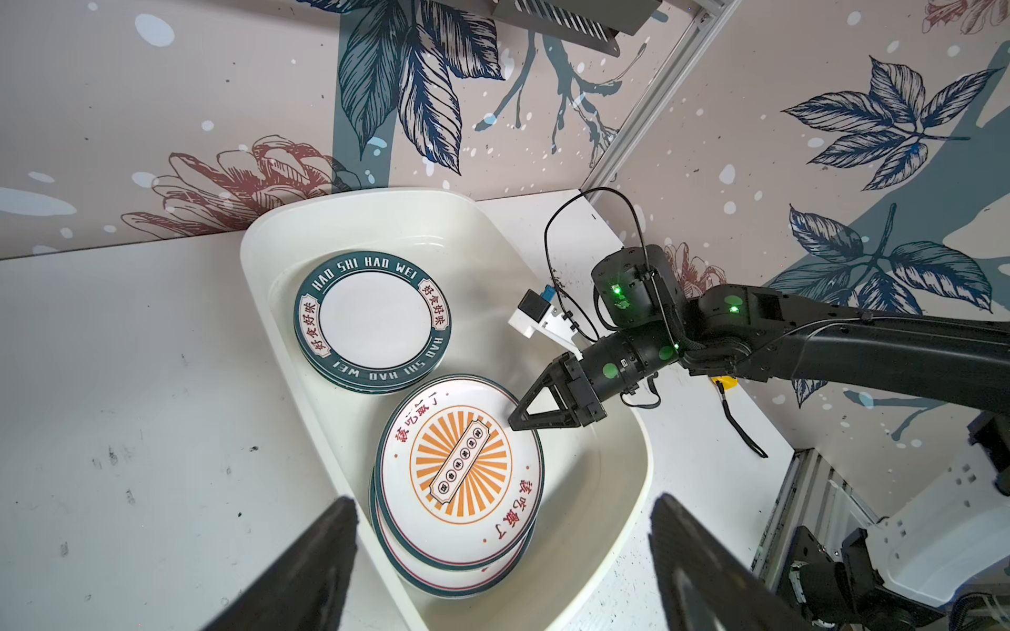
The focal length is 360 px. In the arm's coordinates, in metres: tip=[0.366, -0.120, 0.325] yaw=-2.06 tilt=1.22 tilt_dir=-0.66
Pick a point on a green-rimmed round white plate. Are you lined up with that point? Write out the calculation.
Green-rimmed round white plate: pixel (443, 583)
Spot straight below the gripper: (376, 588)
Offset right in the picture ≈ 0.066 m
Offset up in the picture ≈ 0.009 m
Picture right, in the arm's axes = (cos(yaw), sin(yaw)) = (cos(-2.06), sin(-2.06)) = (-0.470, -0.883)
Picture up, in the arm's axes = (-sin(yaw), cos(yaw)) = (0.883, -0.470)
Move = offset right × picture right + offset up × picture up = 0.066 × (-0.470, -0.883) + 0.009 × (0.883, -0.470) = (-0.023, -0.063) m
Goal = tip + move = (0.366, -0.120) + (-0.023, -0.063) = (0.343, -0.183) m
Distance to move = √((-0.023)² + (-0.063)²) = 0.067 m
Lined up (within 0.02 m)? 0.067 ≥ 0.02, so no
